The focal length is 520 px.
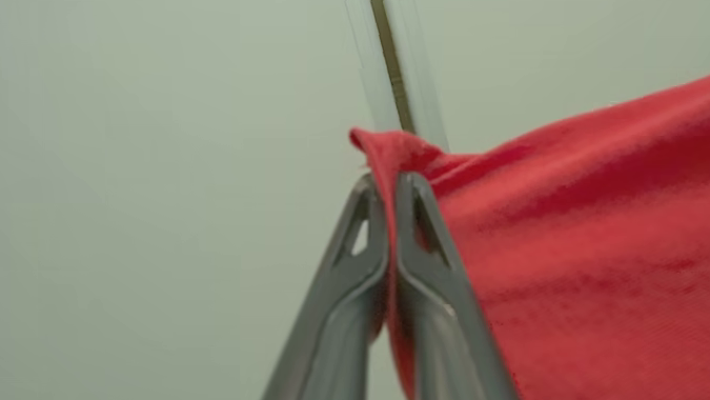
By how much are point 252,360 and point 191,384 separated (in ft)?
0.23

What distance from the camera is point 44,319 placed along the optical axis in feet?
1.92

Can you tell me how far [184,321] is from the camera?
0.61 meters

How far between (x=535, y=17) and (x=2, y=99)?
682 millimetres

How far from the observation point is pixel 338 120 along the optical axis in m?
0.64

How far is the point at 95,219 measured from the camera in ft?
1.95

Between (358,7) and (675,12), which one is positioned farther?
(675,12)

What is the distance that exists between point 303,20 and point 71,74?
0.914 feet

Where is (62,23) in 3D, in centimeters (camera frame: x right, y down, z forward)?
(-34.0, -20.6, 59.2)

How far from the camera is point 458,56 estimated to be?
0.69m

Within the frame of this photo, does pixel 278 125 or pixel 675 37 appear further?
pixel 675 37

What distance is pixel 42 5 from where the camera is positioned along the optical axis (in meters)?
0.59

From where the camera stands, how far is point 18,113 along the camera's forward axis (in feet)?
1.92

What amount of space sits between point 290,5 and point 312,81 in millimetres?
100

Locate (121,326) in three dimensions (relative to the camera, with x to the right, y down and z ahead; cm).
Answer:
(-26.1, 14.1, 59.7)

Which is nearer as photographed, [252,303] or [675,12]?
[252,303]

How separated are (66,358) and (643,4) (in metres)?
0.89

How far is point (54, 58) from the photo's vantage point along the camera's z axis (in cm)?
59.0

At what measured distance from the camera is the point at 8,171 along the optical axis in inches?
22.87

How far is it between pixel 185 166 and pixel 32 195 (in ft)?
0.55

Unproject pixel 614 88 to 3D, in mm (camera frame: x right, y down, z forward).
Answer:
(379, -162, 724)
